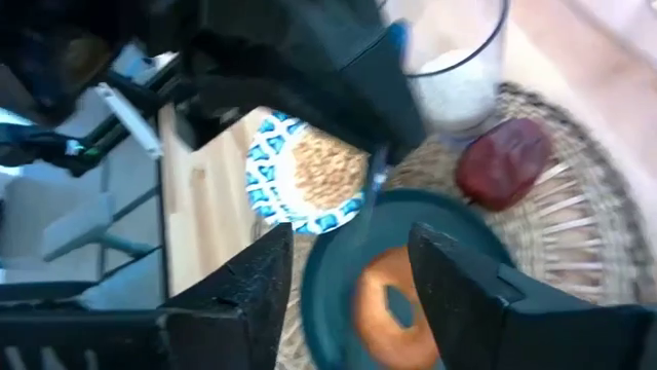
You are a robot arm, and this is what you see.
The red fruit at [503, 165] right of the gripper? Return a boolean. True
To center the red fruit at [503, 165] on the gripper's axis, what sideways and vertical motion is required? Right 12.3cm, down 2.0cm.
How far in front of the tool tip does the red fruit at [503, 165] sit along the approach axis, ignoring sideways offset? 14.3cm.
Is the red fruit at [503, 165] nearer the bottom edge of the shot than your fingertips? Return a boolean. False.
